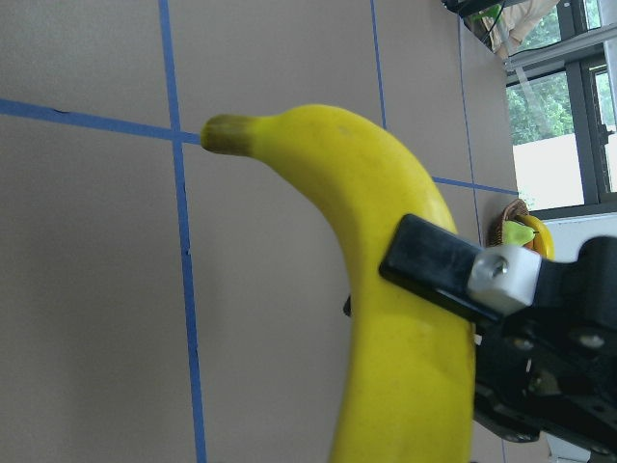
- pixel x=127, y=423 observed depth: 33.6 centimeters
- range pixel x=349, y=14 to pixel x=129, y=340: 54.8 centimeters
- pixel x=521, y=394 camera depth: 17.2 centimeters
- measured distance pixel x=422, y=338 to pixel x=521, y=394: 6.2 centimeters
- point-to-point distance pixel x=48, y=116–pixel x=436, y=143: 70.9 centimeters
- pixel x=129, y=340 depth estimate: 34.4 centimeters
